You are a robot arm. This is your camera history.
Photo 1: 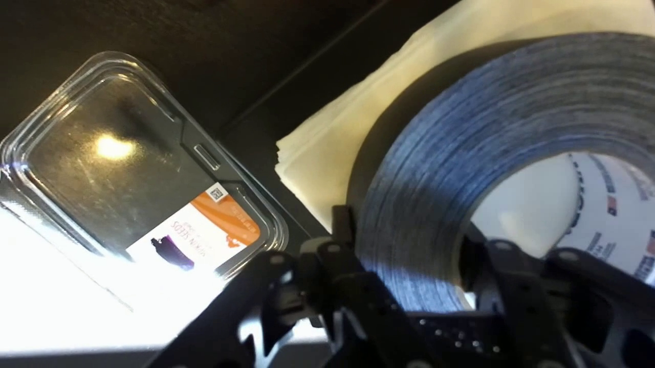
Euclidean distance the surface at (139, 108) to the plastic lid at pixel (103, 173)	2.1 inches
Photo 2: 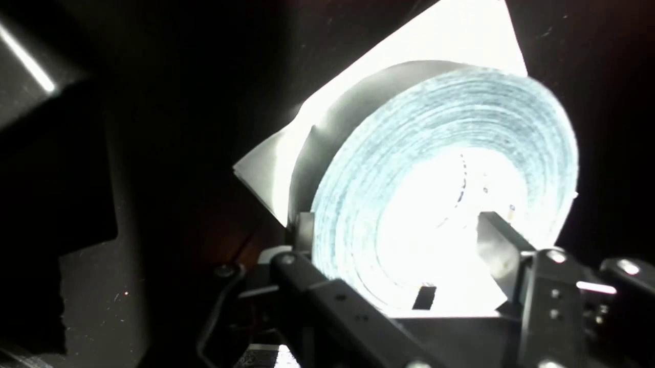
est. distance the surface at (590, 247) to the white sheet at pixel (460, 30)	9.5 inches
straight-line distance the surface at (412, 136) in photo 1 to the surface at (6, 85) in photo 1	10.0 inches
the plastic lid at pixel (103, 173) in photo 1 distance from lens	10.0 inches
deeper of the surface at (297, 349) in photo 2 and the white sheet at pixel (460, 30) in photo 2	the white sheet at pixel (460, 30) in photo 2
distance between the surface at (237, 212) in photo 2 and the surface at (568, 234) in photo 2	10.7 inches
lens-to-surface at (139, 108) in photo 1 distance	9.4 inches
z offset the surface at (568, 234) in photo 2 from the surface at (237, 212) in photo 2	4.2 inches
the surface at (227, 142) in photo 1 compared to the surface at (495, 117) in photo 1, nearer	the surface at (495, 117) in photo 1
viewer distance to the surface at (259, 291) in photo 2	4.4 inches
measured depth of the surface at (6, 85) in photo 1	9.1 inches
